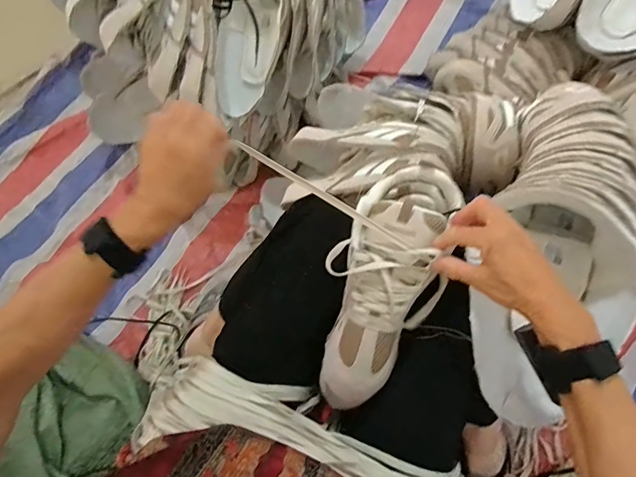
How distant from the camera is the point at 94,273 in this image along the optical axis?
0.351 metres

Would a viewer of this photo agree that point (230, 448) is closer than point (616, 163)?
Yes

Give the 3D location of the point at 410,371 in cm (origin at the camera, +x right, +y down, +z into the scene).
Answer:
(12.8, 18.5, 57.2)

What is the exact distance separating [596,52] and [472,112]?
0.337m

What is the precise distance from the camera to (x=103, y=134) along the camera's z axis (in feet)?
2.805

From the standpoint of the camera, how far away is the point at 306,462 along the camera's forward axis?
14.76 inches

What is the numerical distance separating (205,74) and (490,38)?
59.8 centimetres

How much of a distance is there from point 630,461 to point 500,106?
18.24 inches

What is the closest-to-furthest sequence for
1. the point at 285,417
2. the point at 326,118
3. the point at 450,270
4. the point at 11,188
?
the point at 450,270
the point at 285,417
the point at 326,118
the point at 11,188

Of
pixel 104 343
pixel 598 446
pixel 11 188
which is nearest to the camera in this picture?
pixel 598 446

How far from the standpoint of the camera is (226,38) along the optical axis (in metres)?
0.753

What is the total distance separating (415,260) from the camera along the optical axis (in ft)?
1.372

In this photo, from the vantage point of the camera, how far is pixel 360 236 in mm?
444

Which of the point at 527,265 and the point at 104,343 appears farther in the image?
the point at 104,343

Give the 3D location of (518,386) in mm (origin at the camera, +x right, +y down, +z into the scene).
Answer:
(222, 164, 456)

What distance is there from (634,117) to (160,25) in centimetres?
79.1

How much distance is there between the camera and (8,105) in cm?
93.3

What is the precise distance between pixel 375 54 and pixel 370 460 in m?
0.835

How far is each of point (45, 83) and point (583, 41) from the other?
1092 millimetres

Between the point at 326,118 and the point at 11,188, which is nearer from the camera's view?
the point at 326,118

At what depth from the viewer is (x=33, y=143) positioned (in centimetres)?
89.4

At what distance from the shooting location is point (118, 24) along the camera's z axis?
0.615m

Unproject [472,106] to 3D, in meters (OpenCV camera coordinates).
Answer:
(0.223, -0.191, 0.593)
